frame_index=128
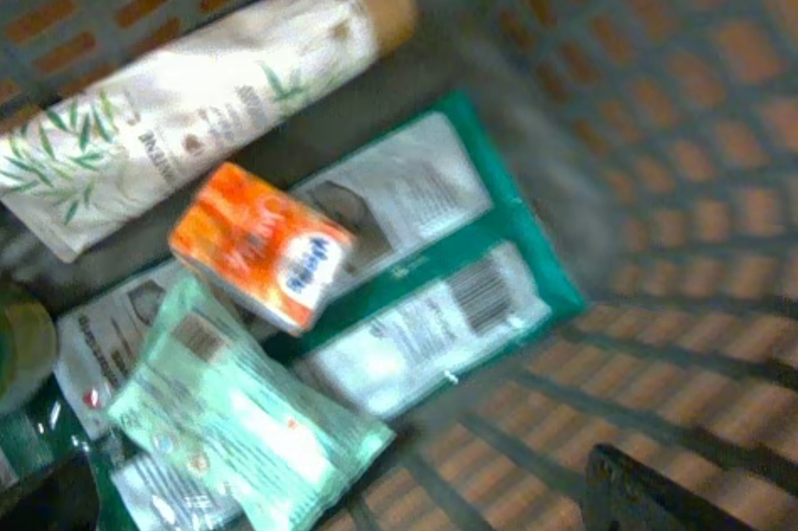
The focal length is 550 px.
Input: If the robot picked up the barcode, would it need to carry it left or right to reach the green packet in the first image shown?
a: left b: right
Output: a
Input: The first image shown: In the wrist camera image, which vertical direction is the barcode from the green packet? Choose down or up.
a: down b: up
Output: b
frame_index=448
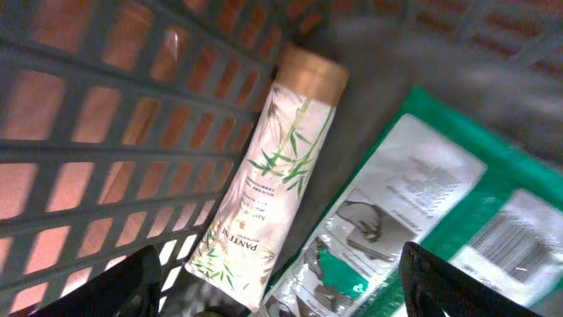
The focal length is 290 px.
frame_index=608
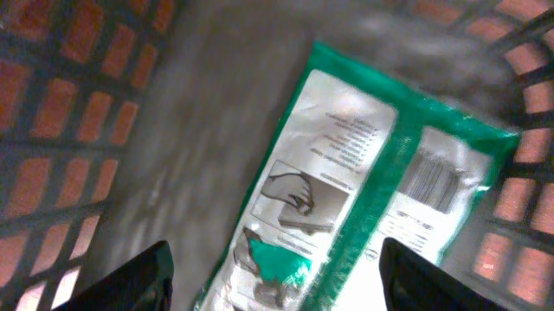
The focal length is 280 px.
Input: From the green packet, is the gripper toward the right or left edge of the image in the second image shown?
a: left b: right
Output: a
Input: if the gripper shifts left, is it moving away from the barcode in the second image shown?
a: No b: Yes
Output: b
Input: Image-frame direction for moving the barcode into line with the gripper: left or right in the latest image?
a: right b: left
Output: b
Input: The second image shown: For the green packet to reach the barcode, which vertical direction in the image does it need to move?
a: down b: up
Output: a
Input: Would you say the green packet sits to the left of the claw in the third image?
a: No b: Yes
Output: a
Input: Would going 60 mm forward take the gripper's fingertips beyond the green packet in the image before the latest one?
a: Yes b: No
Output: b
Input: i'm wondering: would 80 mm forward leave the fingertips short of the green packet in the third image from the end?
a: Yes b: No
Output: a
